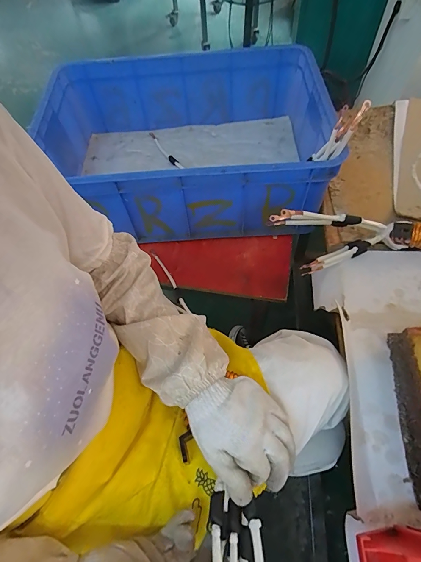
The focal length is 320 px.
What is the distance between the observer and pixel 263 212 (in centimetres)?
67.3

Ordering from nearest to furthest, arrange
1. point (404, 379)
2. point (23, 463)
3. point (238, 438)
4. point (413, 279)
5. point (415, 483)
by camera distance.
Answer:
1. point (23, 463)
2. point (238, 438)
3. point (415, 483)
4. point (404, 379)
5. point (413, 279)

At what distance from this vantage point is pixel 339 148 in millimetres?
577

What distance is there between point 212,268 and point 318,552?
82.5 cm

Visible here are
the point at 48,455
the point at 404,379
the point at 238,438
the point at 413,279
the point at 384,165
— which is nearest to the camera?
the point at 48,455

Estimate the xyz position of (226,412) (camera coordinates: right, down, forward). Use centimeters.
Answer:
(1.7, 14.0, 34.5)

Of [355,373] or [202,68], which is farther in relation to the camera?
[202,68]

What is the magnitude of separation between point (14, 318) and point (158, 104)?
835 mm

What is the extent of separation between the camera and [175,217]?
2.246 ft

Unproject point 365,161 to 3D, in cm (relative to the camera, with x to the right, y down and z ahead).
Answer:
(36.6, -28.2, 75.9)

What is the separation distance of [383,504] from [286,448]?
0.17m

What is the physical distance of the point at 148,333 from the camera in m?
0.38

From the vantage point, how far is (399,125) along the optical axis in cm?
81.1

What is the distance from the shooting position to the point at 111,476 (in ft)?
1.23

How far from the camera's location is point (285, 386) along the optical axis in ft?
1.40

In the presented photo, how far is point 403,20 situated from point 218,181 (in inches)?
51.75

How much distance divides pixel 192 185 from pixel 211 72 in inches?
16.10

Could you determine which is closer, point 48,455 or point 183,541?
point 48,455

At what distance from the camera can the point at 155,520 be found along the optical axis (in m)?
0.37

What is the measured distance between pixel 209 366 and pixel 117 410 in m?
0.13

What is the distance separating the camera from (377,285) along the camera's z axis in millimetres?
563

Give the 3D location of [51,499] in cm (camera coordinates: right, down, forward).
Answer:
(-17.6, 24.2, 35.6)

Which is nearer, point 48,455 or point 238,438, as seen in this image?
point 48,455
